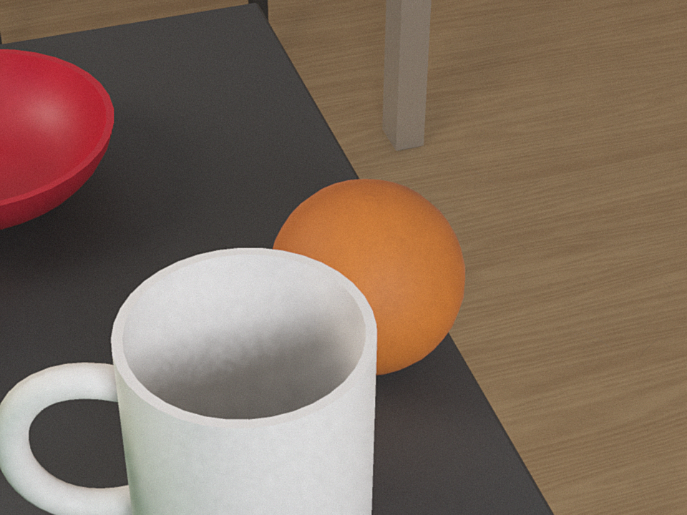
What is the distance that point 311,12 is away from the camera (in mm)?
2310

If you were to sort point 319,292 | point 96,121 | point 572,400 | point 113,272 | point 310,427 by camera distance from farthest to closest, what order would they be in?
point 572,400 → point 96,121 → point 113,272 → point 319,292 → point 310,427

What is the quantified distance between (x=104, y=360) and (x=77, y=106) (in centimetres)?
13.4

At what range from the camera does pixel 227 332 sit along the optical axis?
0.45 metres

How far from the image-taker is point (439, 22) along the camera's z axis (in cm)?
229.0

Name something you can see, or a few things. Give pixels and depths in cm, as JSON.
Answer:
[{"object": "mug", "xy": [227, 368], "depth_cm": 45.9}]

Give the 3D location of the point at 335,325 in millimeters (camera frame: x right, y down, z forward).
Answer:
(-2, 20, 434)

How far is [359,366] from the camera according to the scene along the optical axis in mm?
396

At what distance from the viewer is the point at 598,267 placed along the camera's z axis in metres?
1.85

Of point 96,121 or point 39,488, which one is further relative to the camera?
point 96,121

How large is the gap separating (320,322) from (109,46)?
28.7 centimetres

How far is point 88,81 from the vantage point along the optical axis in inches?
23.80

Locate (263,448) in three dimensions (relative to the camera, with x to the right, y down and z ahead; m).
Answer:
(-0.020, 0.049, 0.384)

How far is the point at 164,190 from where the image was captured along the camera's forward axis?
0.60 metres

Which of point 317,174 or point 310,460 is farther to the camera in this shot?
point 317,174

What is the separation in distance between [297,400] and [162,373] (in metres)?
0.05

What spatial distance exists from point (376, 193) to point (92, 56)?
0.769 feet

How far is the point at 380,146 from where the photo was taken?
6.687ft
